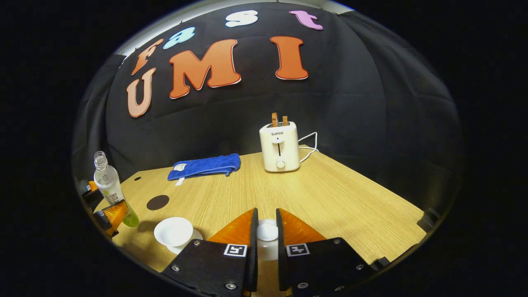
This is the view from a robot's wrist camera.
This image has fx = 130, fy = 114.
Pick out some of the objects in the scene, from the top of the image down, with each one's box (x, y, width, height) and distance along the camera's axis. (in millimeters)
orange letter: [170, 39, 71, 60], 446 mm
white toaster: [259, 121, 41, 51], 404 mm
blue towel: [167, 153, 73, 28], 526 mm

